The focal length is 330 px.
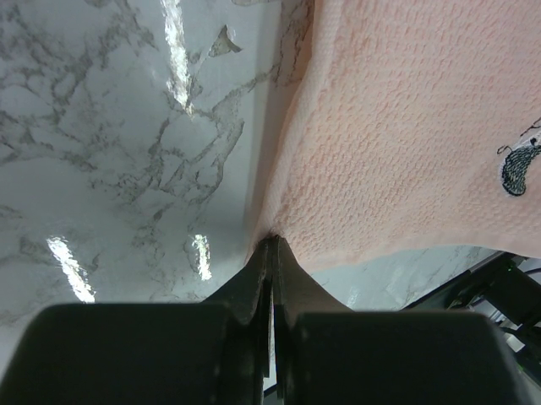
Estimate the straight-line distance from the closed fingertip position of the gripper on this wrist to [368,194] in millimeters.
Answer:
53

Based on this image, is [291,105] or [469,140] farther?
[469,140]

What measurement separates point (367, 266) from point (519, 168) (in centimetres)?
11.2

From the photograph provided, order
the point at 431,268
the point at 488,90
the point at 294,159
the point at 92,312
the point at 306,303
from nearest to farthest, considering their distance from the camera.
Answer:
the point at 92,312 < the point at 306,303 < the point at 294,159 < the point at 488,90 < the point at 431,268

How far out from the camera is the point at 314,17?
0.098 m

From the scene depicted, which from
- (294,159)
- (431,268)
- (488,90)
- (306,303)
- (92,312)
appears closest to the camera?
(92,312)

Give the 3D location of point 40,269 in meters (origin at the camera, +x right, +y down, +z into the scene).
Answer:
(-0.072, 0.020, 0.101)

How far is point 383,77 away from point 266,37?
5.0 centimetres

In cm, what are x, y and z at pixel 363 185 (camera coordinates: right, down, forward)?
(4.1, -0.9, 15.3)

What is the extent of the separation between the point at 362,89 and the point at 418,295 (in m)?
0.305

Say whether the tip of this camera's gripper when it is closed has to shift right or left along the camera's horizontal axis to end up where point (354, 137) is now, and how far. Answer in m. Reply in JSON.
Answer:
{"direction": "right", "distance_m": 0.034}

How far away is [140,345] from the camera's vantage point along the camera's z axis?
0.104 ft

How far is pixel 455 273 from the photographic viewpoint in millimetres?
389

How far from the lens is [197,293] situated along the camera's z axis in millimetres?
150

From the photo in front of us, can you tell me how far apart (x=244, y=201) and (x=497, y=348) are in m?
0.105

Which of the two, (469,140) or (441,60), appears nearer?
(441,60)

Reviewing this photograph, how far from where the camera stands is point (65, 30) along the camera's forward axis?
0.229ft

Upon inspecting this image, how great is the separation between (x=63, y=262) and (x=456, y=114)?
0.173m

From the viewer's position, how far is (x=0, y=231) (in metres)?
0.088

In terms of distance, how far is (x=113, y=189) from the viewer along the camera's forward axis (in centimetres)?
9.8

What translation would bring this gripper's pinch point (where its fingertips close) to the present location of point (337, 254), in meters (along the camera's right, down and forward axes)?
(0.035, 0.008, 0.029)

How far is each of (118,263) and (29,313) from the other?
0.104 ft

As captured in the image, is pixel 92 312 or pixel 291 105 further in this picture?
pixel 291 105

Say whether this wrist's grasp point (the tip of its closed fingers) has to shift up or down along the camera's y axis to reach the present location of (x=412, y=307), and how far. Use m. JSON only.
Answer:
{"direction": "down", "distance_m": 0.099}

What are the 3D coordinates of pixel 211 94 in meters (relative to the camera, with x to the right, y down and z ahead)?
(-0.018, -0.032, 0.096)

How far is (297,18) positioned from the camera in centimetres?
9.5

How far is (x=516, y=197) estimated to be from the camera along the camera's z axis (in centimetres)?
20.5
